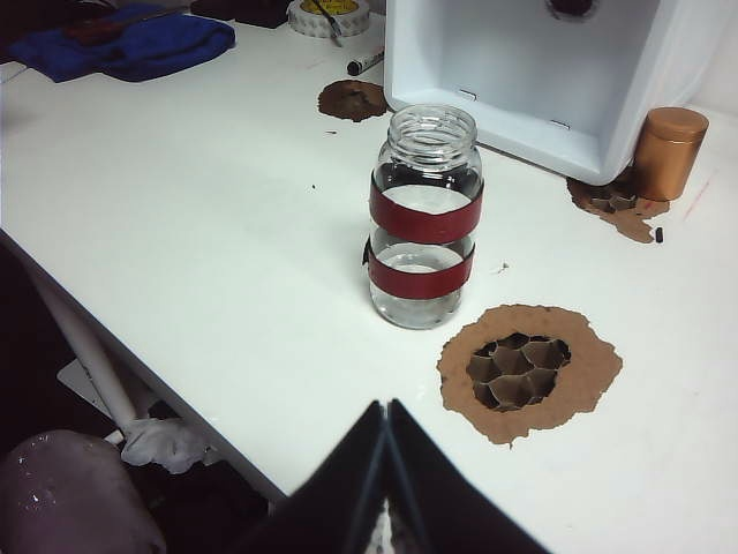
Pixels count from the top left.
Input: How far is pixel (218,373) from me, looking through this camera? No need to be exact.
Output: about 32 centimeters
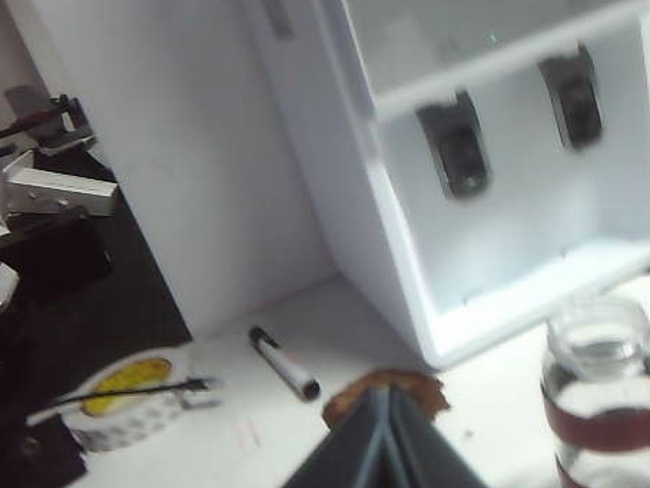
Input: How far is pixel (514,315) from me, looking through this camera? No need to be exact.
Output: about 52 centimeters
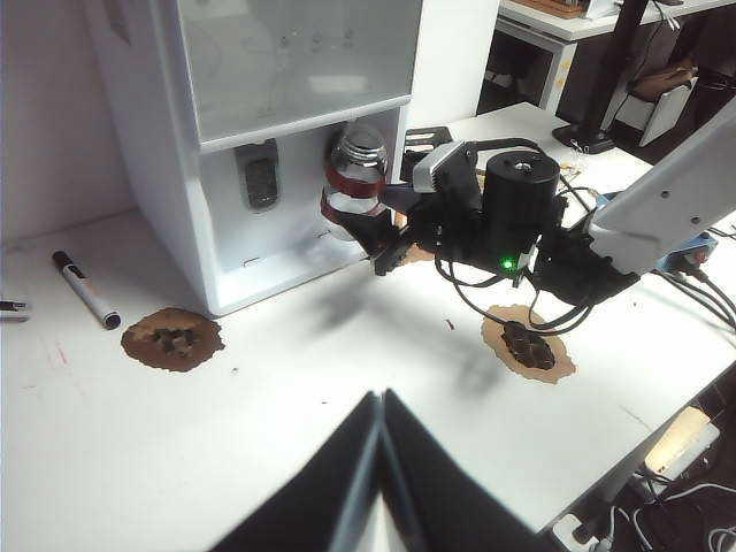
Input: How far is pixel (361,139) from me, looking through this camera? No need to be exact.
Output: about 54 centimeters
